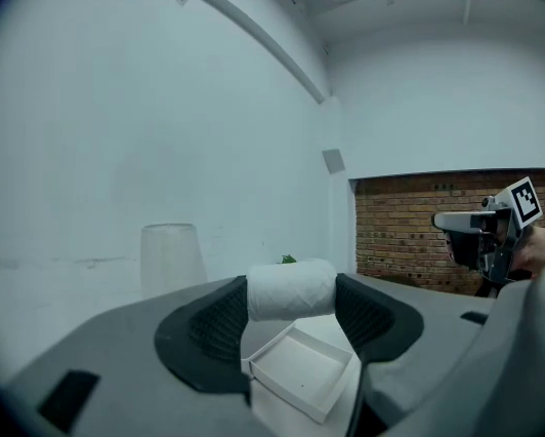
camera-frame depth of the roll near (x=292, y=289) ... 3.4 inches
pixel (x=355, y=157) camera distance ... 45.6 inches
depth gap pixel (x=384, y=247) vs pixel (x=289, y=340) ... 30.5 inches
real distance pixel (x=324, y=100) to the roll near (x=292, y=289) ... 61.8 inches
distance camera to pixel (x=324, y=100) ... 43.6 inches
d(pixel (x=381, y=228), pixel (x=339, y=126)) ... 38.7 inches
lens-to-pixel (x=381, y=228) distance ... 47.3 inches
